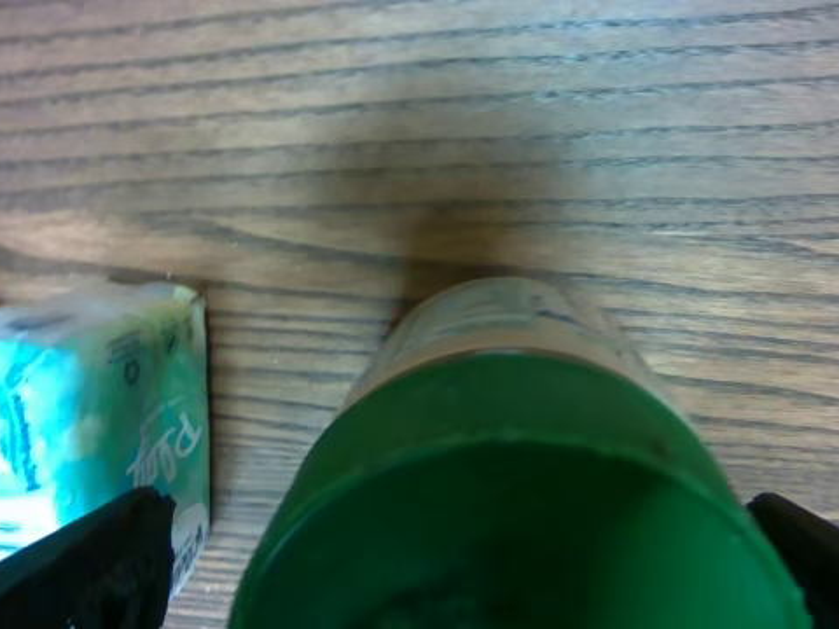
<question>In the end effector's frame, what displacement reaches the teal packet?</question>
<answer>Left: 6.7 centimetres, up: 2.3 centimetres, forward: 0.9 centimetres.</answer>
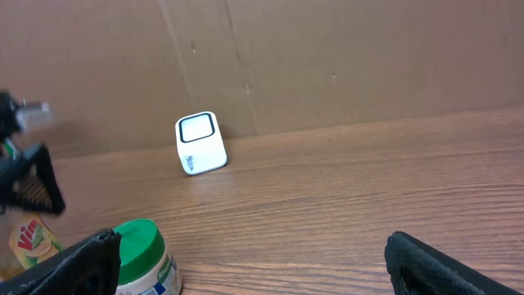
<question>In the end effector's frame, what displacement reaches the jar at pixel column 150, row 277?</question>
<answer>Left: 10.7 centimetres, down: 15.0 centimetres, forward: 10.7 centimetres.</answer>
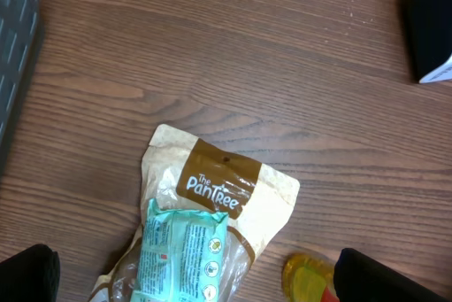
<question>In the end effector's frame, what displacement reaches the teal packet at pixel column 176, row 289?</question>
<answer>Left: 1.3 centimetres, down: 13.4 centimetres, forward: 10.0 centimetres.</answer>
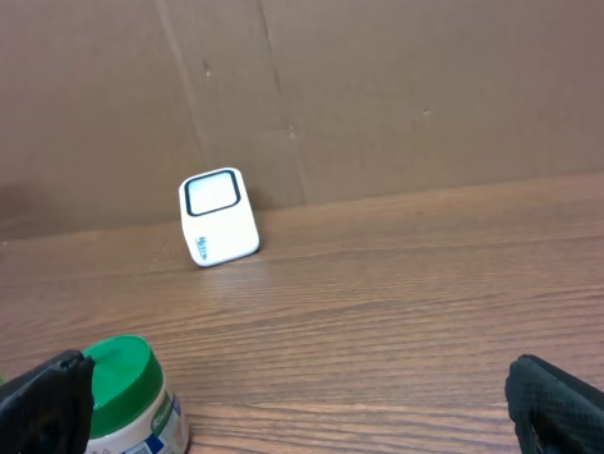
<question>In the end effector's frame, what displacement reaches the jar at pixel column 139, row 426?</question>
<answer>Left: 10.7 centimetres, down: 15.0 centimetres, forward: 10.7 centimetres.</answer>
